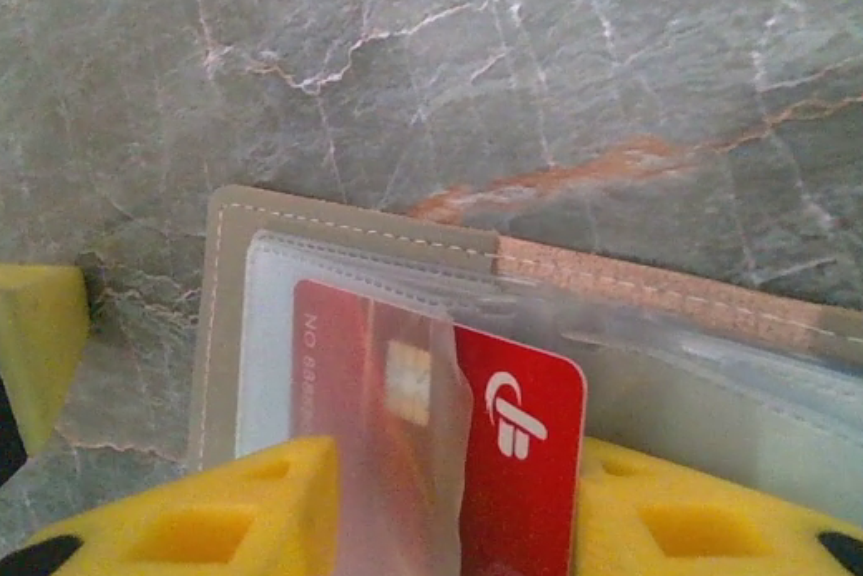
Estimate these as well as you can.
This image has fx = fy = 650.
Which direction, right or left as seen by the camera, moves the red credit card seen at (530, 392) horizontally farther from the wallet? Left.
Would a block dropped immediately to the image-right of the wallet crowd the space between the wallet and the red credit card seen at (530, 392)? No.
